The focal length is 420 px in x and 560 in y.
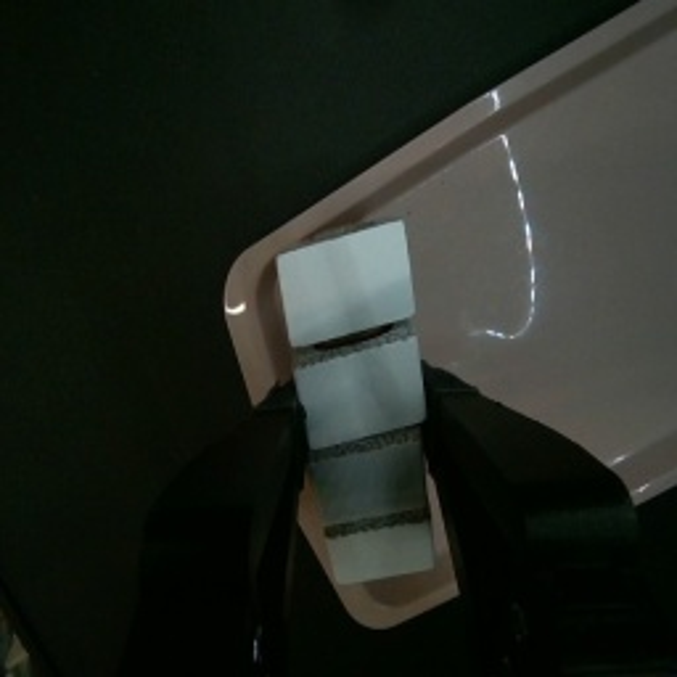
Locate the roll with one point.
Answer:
[353,318]

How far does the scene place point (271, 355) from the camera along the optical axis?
0.155 meters

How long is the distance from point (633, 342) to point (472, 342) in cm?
7.2

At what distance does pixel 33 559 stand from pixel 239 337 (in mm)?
126

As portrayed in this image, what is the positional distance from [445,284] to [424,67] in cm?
6.1

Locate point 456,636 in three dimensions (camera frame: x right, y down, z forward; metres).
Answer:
(0.057, 0.107, 0.199)

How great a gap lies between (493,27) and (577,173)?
53mm

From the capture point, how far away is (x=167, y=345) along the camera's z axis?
0.165 m

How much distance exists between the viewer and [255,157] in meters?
0.153

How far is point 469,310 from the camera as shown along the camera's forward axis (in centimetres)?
17.0

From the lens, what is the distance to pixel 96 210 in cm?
15.4

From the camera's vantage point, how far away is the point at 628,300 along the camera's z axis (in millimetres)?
173

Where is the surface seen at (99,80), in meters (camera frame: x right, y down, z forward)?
(-0.085, -0.069, 0.146)

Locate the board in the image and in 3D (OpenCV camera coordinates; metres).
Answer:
[543,265], at (0.084, -0.023, 0.168)

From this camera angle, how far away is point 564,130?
0.518 feet

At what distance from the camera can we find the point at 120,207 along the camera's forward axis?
155 millimetres
